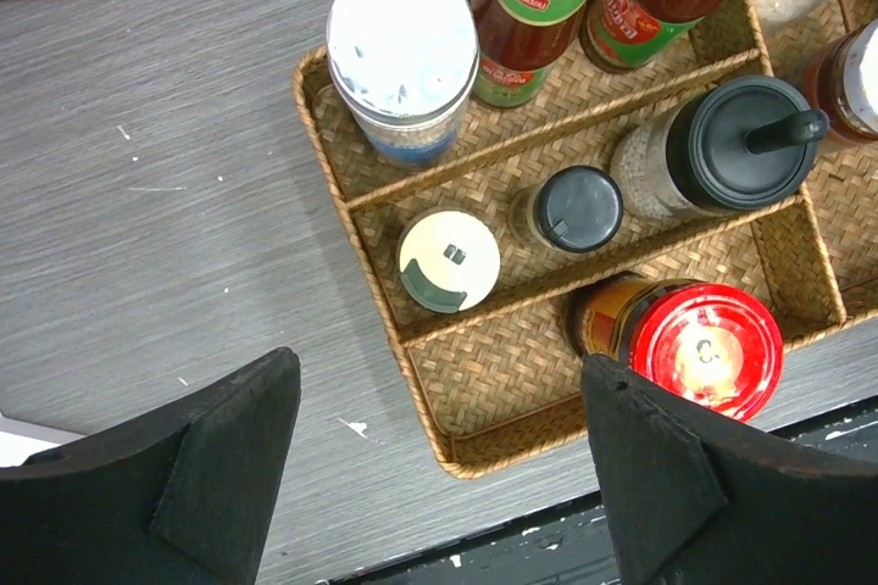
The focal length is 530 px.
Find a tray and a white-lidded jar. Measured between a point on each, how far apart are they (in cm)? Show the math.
Tray: pixel (488, 360), depth ≈ 36.0 cm
White-lidded jar: pixel (403, 45), depth ≈ 19.2 cm
Gap across the image ≈ 14.2 cm
Depth gap = 36.0 - 19.2 = 16.8 cm
Total distance = sqrt(gap across the image^2 + depth gap^2) = sqrt(14.2^2 + 16.8^2) = 22.0 cm
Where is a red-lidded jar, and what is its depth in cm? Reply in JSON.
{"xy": [689, 329], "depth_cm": 22.2}
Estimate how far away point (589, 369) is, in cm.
13.9
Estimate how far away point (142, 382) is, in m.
0.355
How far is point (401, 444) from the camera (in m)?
0.366
